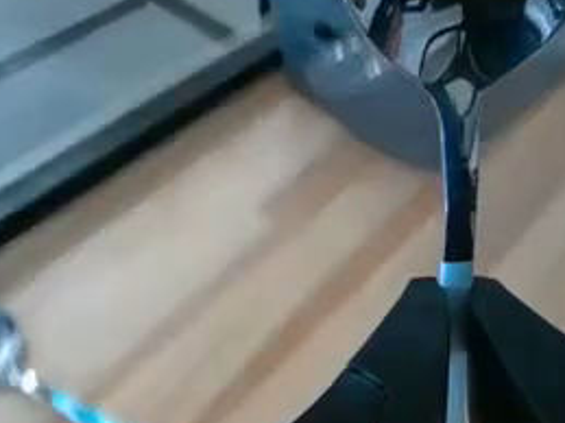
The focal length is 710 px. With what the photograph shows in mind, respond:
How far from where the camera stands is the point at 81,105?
177.8 centimetres

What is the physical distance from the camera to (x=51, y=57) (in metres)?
1.919

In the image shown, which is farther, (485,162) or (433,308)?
(485,162)

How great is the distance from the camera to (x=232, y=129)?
40.3cm

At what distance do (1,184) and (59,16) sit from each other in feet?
5.997

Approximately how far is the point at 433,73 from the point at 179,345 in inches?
9.26

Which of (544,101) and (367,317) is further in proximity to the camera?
(544,101)

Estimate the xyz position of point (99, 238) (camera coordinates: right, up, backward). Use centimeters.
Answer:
(-8.6, -1.3, -35.6)

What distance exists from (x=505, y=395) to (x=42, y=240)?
315mm

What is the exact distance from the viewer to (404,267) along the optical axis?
33.4 cm

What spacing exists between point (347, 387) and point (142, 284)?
27.6 centimetres

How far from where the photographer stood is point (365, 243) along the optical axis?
34.4 centimetres

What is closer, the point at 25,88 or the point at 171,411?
the point at 171,411

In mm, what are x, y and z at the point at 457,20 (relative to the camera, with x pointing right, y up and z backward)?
(25, 27, -97)

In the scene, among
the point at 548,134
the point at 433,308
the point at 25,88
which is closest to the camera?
the point at 433,308

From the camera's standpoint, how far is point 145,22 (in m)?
2.006

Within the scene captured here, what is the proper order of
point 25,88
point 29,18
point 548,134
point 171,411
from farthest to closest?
point 29,18, point 25,88, point 548,134, point 171,411

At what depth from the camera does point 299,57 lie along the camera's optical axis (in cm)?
39.4

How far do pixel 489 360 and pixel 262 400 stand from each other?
22.6 centimetres

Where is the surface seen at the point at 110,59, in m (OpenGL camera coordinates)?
(-0.435, 0.393, -1.902)

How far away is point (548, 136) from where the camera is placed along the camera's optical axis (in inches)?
15.25

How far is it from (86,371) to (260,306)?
0.076 metres

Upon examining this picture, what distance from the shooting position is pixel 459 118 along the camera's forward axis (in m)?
0.103
